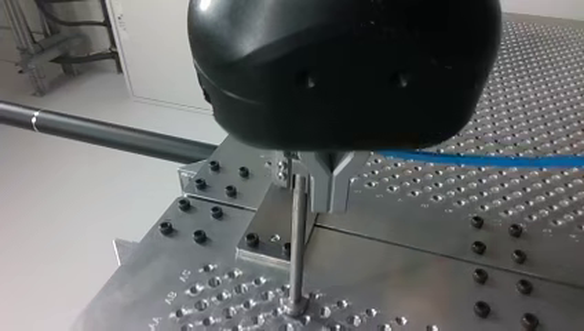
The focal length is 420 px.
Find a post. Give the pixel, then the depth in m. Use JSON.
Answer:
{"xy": [296, 269], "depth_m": 0.258}

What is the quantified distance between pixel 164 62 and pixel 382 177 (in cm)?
155.9

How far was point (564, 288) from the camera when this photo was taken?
30.3 centimetres

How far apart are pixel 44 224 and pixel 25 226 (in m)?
0.056

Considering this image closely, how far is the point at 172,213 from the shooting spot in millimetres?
355

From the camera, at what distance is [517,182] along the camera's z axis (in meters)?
0.406

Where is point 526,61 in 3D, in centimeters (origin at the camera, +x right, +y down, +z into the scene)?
(35.7, -17.5, 64.9)

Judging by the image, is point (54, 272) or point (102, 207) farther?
point (102, 207)

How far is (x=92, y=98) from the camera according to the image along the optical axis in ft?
6.361

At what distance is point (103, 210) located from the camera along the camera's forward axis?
139.0 centimetres

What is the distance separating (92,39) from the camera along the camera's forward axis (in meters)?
2.031

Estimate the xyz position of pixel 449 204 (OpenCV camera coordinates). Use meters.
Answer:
(0.137, 0.027, 0.374)

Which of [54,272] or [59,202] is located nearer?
[54,272]

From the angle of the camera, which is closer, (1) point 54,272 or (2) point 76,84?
(1) point 54,272

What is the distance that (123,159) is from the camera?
62.84 inches

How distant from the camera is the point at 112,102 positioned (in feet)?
6.273

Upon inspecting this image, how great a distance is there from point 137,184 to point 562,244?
139.2cm

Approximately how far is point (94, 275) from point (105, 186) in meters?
0.382
